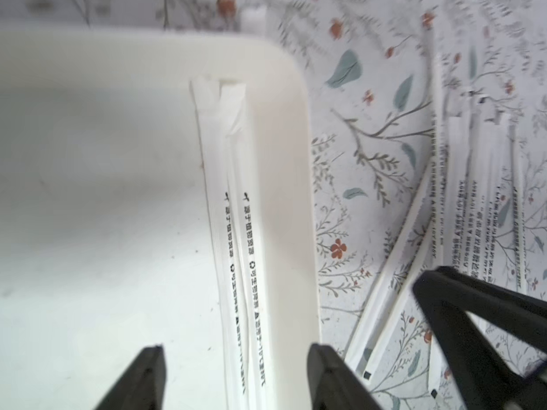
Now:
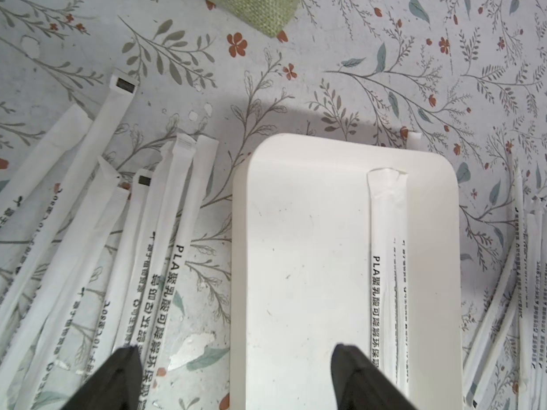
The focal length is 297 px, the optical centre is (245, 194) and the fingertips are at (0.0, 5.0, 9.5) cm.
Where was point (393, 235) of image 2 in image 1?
[224, 187]
